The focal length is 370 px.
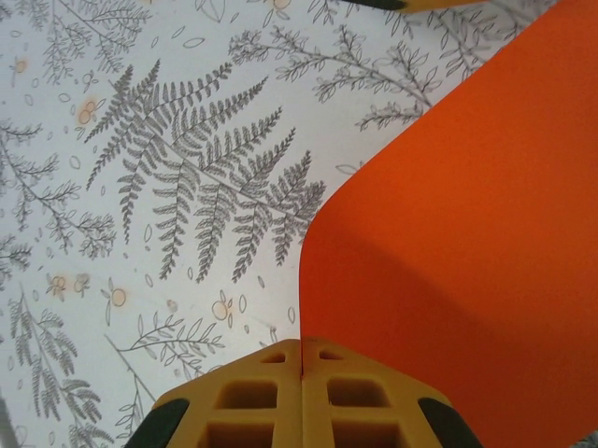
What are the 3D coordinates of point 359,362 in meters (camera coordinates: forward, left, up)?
(0.077, -0.012, -0.029)

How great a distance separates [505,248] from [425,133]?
0.05 metres

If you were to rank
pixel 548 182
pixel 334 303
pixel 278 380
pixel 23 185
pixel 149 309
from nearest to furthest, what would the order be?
1. pixel 278 380
2. pixel 548 182
3. pixel 334 303
4. pixel 149 309
5. pixel 23 185

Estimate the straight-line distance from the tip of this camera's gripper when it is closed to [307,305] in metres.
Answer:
0.05

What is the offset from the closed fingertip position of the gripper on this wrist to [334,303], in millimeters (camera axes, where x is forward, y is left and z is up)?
(42, -12, 4)

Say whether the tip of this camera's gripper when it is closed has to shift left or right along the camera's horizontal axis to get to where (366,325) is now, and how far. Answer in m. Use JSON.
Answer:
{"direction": "right", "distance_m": 0.023}

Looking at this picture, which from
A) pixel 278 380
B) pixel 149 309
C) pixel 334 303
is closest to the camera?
pixel 278 380

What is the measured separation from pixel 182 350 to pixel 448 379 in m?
0.11

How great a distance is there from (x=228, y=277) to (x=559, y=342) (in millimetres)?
117

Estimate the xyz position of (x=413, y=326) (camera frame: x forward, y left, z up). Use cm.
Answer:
(12.3, -3.8, -3.4)

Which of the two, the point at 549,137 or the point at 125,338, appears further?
the point at 125,338

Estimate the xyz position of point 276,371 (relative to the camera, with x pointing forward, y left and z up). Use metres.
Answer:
(0.073, 0.005, -0.030)

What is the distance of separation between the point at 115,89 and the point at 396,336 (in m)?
0.19

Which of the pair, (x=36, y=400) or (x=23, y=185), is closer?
(x=36, y=400)

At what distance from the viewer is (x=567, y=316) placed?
10.7 centimetres

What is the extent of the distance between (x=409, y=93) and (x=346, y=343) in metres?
0.10

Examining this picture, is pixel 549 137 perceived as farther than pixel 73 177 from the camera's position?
No

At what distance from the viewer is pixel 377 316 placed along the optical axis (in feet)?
0.42

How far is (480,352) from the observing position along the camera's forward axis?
11.4 centimetres

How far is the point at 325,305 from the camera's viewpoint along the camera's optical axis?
0.14 metres

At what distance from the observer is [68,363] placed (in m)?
0.18

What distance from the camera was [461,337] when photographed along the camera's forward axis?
11.7 cm

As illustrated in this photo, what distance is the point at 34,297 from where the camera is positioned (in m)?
0.20

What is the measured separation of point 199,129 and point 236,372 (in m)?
0.13

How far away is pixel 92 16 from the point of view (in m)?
0.22

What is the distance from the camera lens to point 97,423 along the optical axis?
6.53 inches

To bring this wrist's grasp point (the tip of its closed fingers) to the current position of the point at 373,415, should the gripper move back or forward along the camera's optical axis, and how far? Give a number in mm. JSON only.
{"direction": "back", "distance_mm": 34}
